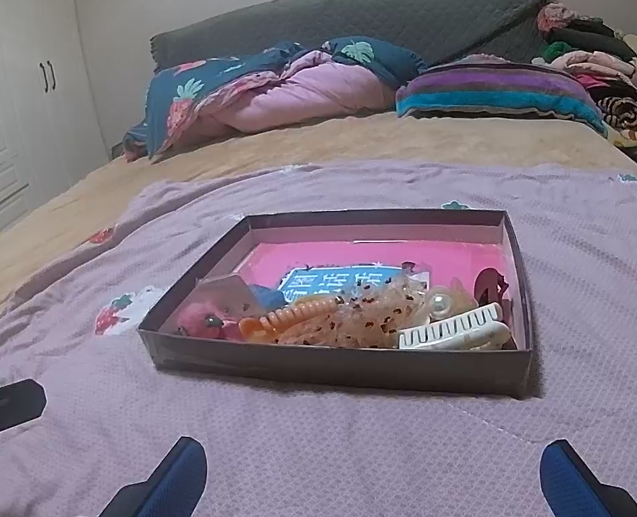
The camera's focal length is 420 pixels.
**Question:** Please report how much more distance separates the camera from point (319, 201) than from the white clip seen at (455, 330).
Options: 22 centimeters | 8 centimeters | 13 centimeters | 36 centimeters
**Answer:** 36 centimeters

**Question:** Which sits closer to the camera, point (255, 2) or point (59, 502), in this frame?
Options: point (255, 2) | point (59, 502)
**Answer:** point (59, 502)

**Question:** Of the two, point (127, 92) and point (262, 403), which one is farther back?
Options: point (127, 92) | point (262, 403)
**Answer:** point (127, 92)

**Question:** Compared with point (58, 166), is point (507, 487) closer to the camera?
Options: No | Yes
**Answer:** Yes

